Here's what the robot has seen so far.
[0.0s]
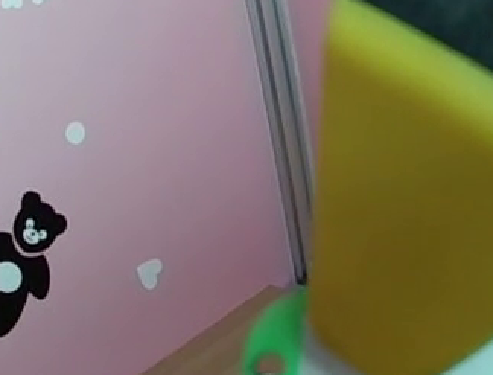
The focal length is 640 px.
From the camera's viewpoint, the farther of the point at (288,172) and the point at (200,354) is the point at (288,172).
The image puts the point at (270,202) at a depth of 87 centimeters.
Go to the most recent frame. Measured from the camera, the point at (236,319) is 80 centimeters away.
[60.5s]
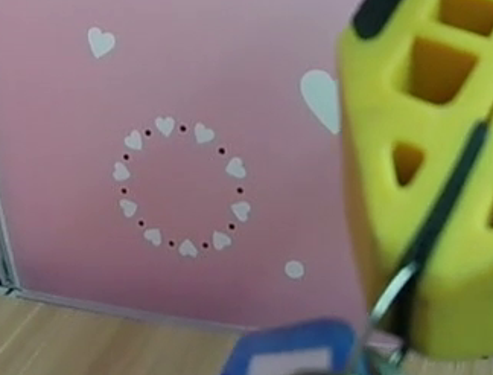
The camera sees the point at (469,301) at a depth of 7 centimeters.
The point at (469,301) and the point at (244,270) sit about 69 centimeters from each other.
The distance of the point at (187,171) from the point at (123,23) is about 18 centimeters.
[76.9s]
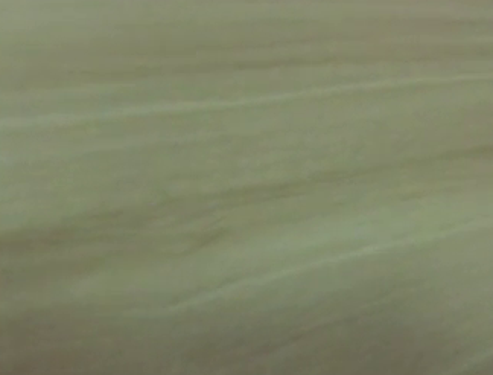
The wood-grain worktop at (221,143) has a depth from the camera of 37 centimeters.
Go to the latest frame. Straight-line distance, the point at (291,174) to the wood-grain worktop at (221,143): 4 centimeters.
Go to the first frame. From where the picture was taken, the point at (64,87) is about 64 centimeters away.
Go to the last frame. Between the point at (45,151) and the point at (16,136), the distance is 2 centimeters.
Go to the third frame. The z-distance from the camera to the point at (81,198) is 32 centimeters.
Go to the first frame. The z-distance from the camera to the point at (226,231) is 81 centimeters.
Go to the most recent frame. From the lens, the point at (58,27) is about 38 centimeters away.
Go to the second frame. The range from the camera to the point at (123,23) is 69 centimeters.
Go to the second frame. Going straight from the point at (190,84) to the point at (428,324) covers 64 centimeters.
